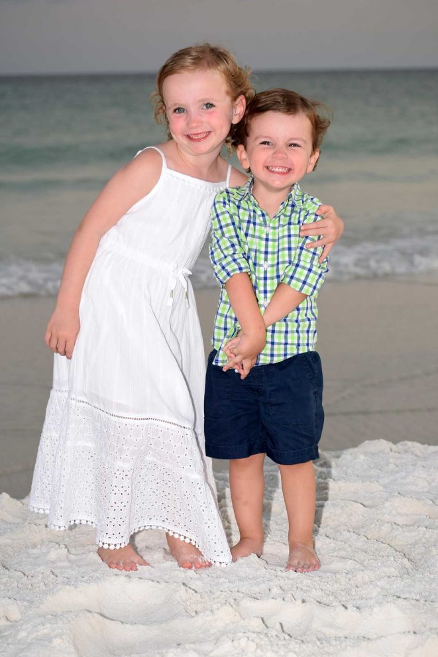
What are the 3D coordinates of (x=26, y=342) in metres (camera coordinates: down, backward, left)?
(0.08, -4.89, 1.16)

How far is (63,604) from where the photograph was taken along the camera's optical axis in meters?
2.13

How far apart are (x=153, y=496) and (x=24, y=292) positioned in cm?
422

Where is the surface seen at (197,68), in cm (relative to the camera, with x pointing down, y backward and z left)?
(-72, -225, 6)

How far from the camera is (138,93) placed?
2123cm

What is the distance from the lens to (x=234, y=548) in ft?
7.97

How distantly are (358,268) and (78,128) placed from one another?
1076cm

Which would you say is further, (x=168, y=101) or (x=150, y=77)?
(x=150, y=77)

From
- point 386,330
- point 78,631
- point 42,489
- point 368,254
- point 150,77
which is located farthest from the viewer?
point 150,77

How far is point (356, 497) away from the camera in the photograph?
2.88 meters

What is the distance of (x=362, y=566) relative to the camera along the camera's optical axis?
7.65 feet

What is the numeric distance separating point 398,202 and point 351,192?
992 millimetres

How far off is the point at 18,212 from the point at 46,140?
18.5ft

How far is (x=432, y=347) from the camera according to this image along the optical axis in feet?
15.7

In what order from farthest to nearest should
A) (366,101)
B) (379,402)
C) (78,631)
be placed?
(366,101) > (379,402) > (78,631)

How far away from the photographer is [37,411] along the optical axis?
3942 millimetres

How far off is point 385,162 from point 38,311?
30.8ft

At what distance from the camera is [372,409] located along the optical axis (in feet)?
13.1

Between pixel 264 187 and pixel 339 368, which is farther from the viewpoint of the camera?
pixel 339 368

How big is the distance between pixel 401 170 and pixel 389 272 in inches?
255

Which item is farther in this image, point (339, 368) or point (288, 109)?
point (339, 368)

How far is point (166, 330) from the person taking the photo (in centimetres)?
237

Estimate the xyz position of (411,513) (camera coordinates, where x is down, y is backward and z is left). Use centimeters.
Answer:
(62, -274, -64)
